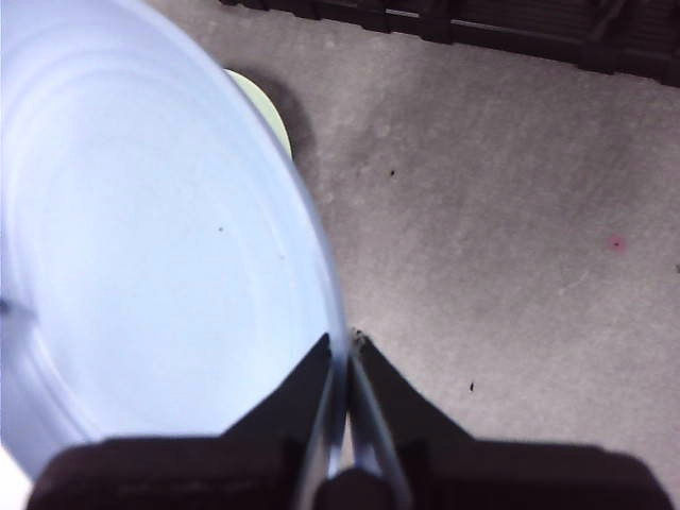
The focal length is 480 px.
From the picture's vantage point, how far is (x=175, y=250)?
0.552 feet

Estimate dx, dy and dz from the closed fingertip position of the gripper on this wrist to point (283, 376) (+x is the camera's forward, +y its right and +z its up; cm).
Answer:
(2.5, -2.2, -1.5)

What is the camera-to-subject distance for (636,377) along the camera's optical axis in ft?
0.983

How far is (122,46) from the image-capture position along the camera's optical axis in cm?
14.6

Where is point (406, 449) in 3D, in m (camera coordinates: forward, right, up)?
(0.071, 0.009, -0.029)

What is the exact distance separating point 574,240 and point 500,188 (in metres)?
0.059

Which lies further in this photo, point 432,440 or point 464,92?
point 464,92

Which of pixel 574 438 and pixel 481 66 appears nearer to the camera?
pixel 574 438

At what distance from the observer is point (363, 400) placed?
3.88 inches

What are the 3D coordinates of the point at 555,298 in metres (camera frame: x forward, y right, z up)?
(0.319, 0.137, -0.030)

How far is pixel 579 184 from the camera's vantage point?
12.52 inches

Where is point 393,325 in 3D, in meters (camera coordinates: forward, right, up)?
(0.358, 0.034, -0.054)

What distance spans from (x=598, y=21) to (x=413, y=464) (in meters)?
0.331

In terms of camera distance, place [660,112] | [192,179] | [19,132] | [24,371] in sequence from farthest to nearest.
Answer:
[660,112] → [24,371] → [19,132] → [192,179]

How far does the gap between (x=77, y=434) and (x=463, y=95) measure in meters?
0.313

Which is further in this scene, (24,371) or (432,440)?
(24,371)

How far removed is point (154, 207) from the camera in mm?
166

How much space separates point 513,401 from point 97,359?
0.255 m

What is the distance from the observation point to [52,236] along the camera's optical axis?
0.631 ft

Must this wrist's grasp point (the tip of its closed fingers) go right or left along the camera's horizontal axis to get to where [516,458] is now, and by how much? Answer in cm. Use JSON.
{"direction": "right", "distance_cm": 2.0}

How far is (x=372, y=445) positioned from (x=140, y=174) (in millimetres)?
122

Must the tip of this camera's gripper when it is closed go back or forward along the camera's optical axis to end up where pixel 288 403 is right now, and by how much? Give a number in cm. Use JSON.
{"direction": "back", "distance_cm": 4.2}

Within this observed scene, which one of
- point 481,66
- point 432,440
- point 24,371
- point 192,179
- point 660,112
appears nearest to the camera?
point 432,440

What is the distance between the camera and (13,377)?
20.8 cm

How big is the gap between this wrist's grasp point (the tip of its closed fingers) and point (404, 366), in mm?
231

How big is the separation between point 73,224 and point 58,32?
69 millimetres

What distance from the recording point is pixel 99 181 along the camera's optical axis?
17.4cm
